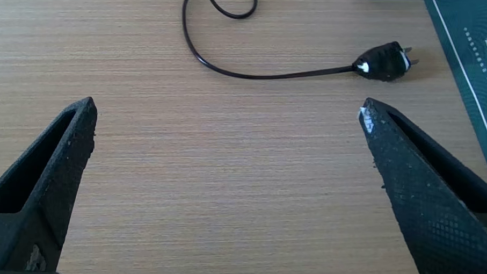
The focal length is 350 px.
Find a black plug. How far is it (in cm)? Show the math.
Position in the image: (383, 65)
Opposite edges: (379, 46), (390, 80)
Apparent span = √((390 - 379)² + (80 - 46)²) = 36 px
Physical span ≈ 3.0 cm
Depth = focal length · physical span / apparent span = 350 · 3.0 / 36 = 29.2 cm
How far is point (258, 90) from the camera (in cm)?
28.5
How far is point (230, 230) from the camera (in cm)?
23.9
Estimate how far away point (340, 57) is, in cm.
30.1
